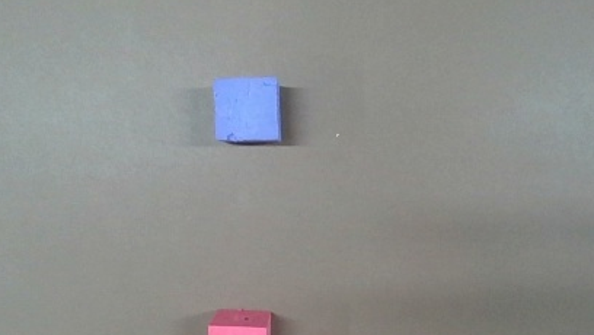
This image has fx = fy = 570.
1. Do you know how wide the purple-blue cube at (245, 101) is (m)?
The purple-blue cube at (245, 101): about 0.061 m.
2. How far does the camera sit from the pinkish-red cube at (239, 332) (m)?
Depth: 0.575 m.
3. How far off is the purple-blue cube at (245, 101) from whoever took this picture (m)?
I'd estimate 0.540 m.
